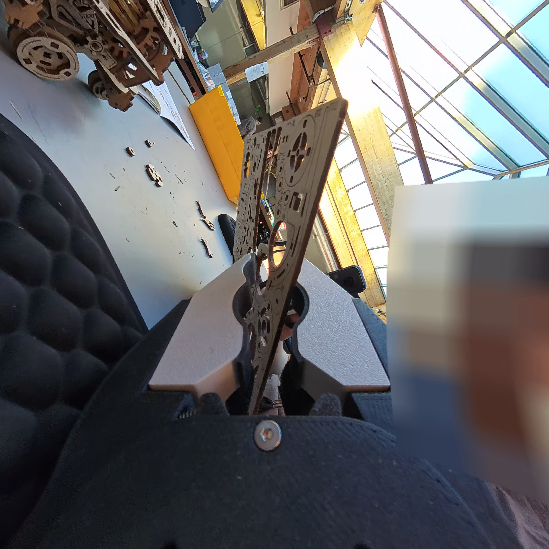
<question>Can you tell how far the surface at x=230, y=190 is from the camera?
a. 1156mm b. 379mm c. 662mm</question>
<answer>c</answer>
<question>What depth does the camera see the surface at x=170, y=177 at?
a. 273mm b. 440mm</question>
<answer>a</answer>
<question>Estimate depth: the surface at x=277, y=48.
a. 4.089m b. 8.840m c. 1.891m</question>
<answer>a</answer>
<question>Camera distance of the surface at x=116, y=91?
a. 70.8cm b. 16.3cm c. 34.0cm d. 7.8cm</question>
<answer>b</answer>
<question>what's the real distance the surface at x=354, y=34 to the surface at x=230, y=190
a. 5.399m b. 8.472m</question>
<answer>a</answer>
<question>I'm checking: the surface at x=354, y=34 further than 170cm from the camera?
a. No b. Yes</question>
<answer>b</answer>
